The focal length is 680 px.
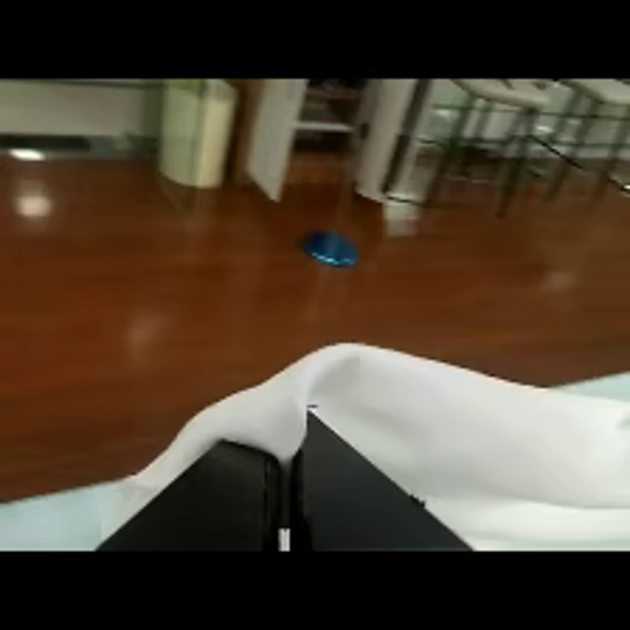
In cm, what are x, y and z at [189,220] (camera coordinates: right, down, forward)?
(-32.8, -33.4, 214.3)

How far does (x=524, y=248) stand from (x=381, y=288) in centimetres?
80.8

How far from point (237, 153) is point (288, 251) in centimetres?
47.4

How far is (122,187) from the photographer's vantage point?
220.4 cm

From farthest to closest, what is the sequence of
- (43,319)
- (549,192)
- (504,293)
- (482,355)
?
1. (549,192)
2. (504,293)
3. (482,355)
4. (43,319)

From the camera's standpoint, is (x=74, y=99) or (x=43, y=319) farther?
(x=74, y=99)

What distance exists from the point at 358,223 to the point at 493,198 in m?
0.83

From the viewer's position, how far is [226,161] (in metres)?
2.41

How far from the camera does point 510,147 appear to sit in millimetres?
3172

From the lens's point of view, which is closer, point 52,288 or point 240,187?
point 52,288

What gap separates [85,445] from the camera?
1343 millimetres

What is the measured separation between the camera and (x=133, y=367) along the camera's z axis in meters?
1.56

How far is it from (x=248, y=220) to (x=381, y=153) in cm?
63.4

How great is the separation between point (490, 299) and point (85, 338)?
1.31 m

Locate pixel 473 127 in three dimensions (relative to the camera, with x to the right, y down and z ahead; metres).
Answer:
(0.821, -0.902, 3.072)

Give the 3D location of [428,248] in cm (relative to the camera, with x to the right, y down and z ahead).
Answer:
(48.2, -27.4, 240.5)

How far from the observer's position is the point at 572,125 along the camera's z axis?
336.1 centimetres

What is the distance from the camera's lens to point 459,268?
7.688 feet

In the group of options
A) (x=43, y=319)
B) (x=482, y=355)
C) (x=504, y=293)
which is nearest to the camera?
(x=43, y=319)

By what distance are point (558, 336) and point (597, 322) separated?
240 millimetres

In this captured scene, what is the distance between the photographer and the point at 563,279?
8.133 ft

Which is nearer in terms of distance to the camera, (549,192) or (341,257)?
(341,257)

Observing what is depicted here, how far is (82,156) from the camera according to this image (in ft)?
7.62
